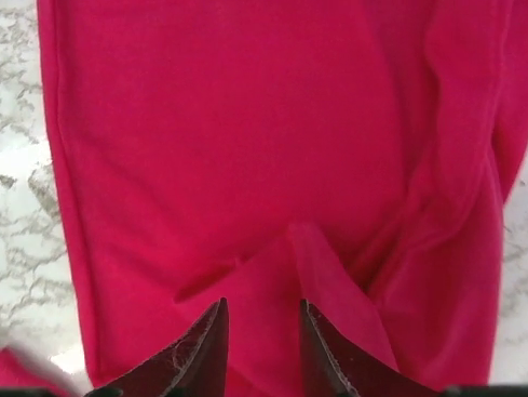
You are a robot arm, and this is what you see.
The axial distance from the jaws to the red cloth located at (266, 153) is 8.7 cm.
